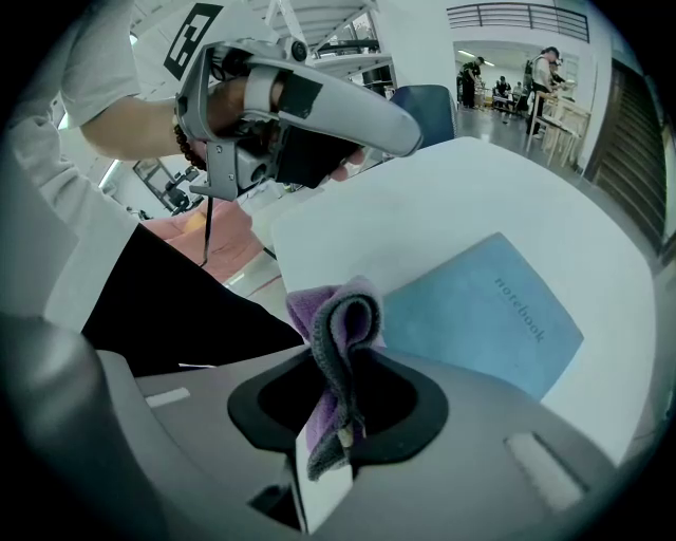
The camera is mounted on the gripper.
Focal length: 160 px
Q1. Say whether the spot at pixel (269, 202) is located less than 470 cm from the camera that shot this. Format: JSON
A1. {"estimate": true}

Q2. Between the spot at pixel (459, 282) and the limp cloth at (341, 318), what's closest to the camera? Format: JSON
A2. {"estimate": "limp cloth at (341, 318)"}

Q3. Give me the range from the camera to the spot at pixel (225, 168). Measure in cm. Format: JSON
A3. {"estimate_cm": 10}

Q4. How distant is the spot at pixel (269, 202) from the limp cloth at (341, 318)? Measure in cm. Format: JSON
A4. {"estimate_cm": 238}

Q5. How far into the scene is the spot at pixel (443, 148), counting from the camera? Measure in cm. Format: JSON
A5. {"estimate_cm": 30}

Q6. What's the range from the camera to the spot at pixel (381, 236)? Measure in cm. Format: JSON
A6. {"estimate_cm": 19}

